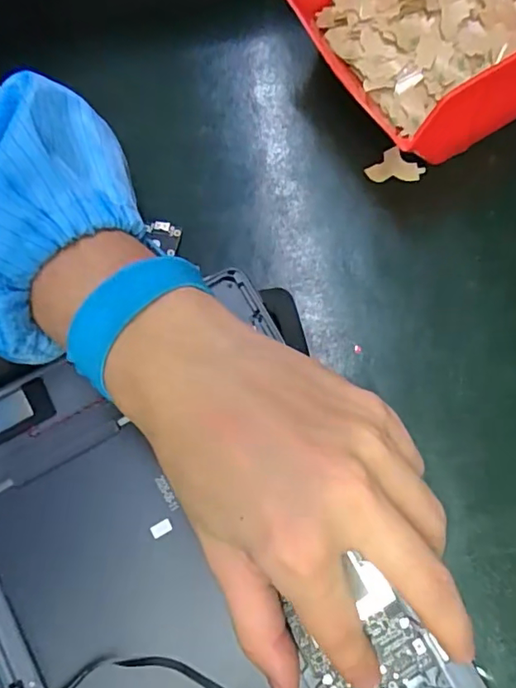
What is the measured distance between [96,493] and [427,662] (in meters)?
0.161

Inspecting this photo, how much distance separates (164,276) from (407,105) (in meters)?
0.164

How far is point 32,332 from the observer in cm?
23.2

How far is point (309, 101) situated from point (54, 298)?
0.638 feet

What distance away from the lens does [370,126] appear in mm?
300

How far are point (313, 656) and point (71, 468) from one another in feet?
0.440

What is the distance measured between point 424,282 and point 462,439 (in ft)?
0.280

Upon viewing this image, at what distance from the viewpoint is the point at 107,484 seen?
0.244 m

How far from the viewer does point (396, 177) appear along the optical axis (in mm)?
292

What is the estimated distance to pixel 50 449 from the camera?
9.86 inches

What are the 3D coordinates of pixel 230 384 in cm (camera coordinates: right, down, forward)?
(-0.9, 1.5, 19.0)

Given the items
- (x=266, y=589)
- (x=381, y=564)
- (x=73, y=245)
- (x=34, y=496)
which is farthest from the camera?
(x=34, y=496)

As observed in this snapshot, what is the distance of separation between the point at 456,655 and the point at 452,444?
9.7cm

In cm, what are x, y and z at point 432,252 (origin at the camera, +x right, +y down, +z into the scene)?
(9.5, -4.9, 27.9)

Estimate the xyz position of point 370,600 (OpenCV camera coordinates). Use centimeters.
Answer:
(4.8, 10.9, 21.1)

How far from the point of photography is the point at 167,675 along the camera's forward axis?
0.214m

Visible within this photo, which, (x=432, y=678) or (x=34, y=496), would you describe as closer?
(x=432, y=678)

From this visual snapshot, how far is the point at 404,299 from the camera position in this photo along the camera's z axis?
0.274 metres

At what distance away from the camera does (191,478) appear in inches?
7.35

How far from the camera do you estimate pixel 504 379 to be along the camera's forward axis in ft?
0.845

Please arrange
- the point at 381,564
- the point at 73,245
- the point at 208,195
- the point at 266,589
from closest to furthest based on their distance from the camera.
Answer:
1. the point at 381,564
2. the point at 266,589
3. the point at 73,245
4. the point at 208,195

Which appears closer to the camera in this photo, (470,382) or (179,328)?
(179,328)

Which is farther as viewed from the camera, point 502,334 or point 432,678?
point 502,334
